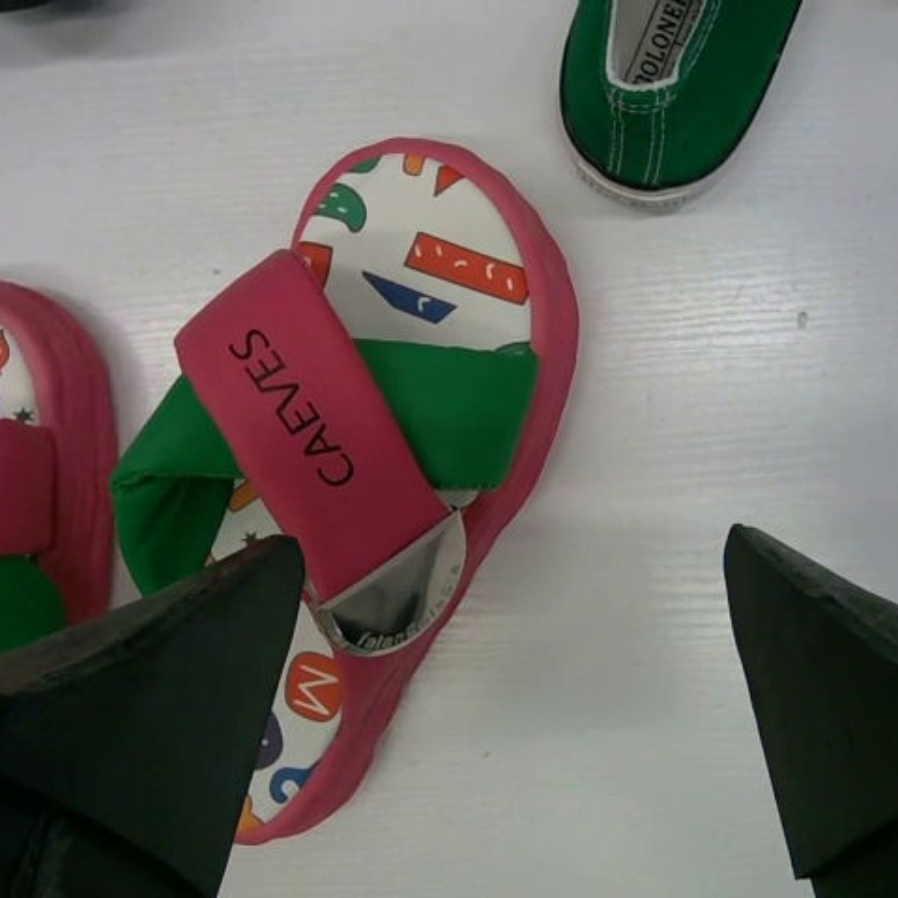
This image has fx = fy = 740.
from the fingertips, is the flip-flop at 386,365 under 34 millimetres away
No
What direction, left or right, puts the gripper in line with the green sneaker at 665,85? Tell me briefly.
Relative to the gripper, the green sneaker at 665,85 is on the right.
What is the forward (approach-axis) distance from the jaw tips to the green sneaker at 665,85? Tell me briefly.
The axial distance from the jaws to the green sneaker at 665,85 is 11.3 centimetres.
